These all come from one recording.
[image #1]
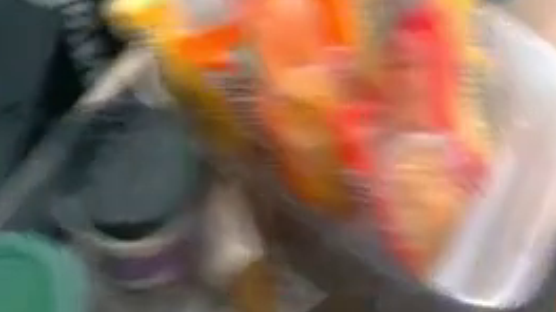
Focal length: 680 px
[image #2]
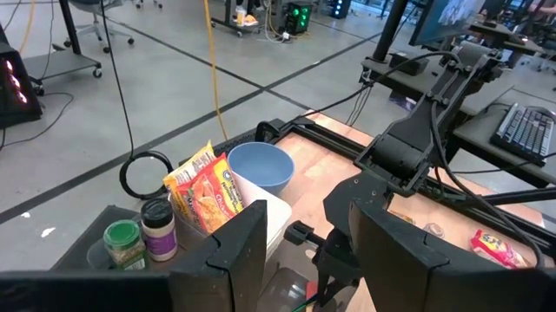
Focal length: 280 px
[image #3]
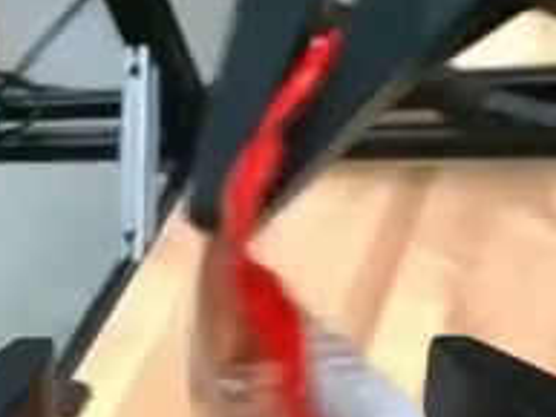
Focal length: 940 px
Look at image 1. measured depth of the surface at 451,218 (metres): 0.32
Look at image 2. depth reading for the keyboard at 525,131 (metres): 0.94
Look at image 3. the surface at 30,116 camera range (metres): 0.83
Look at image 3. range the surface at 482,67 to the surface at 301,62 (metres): 0.58
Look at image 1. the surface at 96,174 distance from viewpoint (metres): 0.24
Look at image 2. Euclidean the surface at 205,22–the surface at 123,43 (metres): 1.51
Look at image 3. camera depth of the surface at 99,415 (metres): 0.55
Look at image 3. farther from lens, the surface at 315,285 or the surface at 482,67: surface at 482,67
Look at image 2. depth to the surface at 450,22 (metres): 1.07
